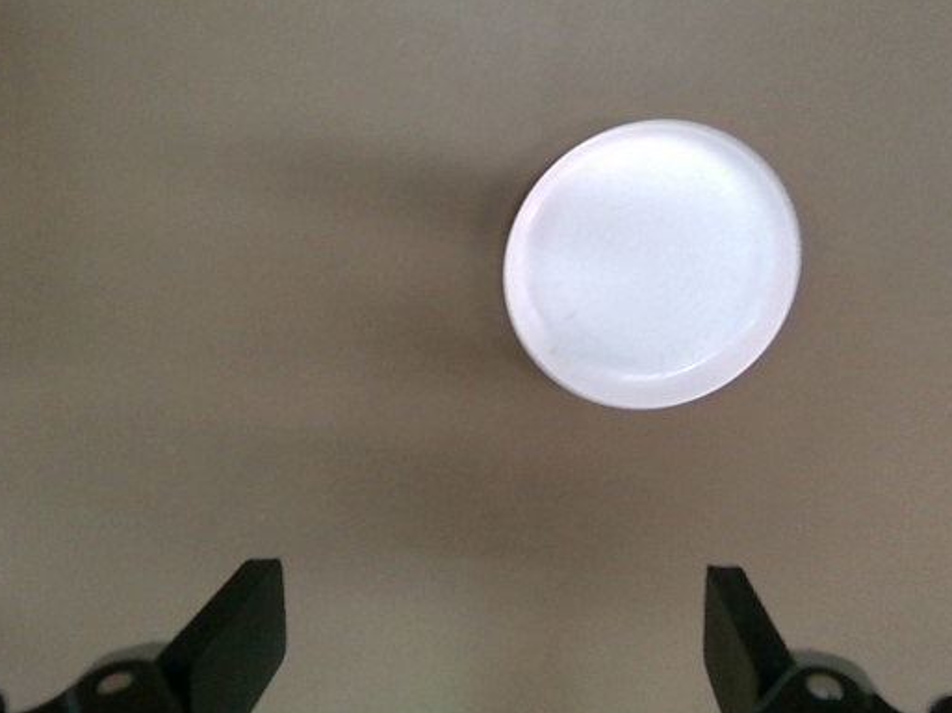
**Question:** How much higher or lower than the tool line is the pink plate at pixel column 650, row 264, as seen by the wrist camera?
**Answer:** Up by 60 mm.

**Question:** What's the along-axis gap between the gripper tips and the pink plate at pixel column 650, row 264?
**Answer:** Around 309 mm.

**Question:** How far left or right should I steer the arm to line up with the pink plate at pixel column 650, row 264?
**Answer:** Right by 80 mm.

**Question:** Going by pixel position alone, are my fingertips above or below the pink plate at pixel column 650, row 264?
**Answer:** Below.

